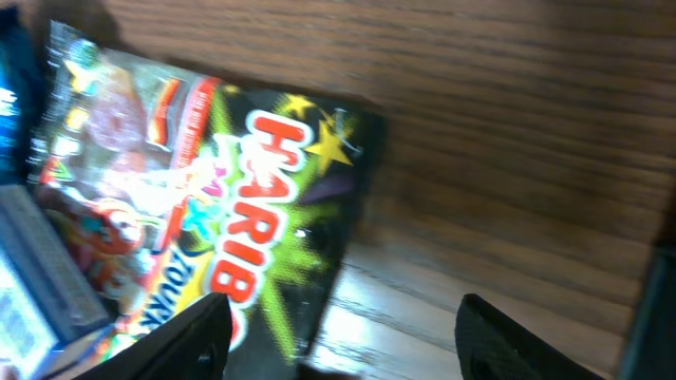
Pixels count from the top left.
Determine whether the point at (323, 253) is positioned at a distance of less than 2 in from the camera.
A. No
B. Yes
A. No
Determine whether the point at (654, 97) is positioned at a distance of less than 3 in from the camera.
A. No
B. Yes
A. No
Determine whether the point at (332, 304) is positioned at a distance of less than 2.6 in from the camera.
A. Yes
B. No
B. No
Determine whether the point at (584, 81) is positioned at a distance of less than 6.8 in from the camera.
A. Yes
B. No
A. Yes
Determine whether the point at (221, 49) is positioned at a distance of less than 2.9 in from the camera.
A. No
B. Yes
A. No
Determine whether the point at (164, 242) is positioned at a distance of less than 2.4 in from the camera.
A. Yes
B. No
B. No
